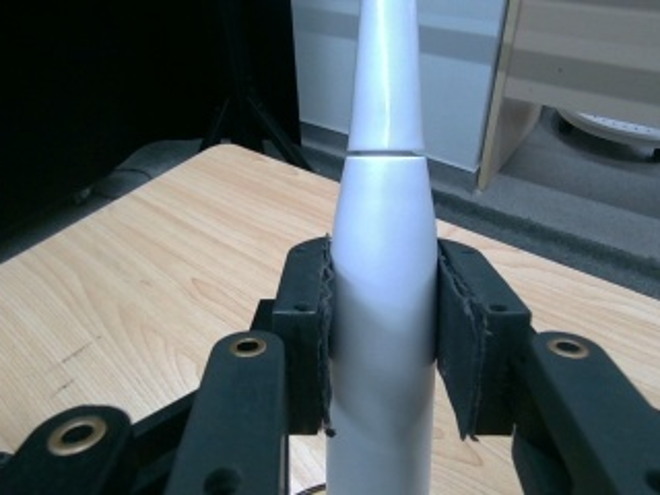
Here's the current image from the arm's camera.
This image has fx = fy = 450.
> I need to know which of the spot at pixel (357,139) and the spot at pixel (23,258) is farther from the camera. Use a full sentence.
Between the spot at pixel (357,139) and the spot at pixel (23,258), the more distant from the lens is the spot at pixel (23,258).
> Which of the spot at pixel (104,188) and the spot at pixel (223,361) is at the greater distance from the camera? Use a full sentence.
Between the spot at pixel (104,188) and the spot at pixel (223,361), the one lying at greater depth is the spot at pixel (104,188).
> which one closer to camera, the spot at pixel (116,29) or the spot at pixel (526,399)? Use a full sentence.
Of the spot at pixel (526,399) and the spot at pixel (116,29), the one nearer the lens is the spot at pixel (526,399).
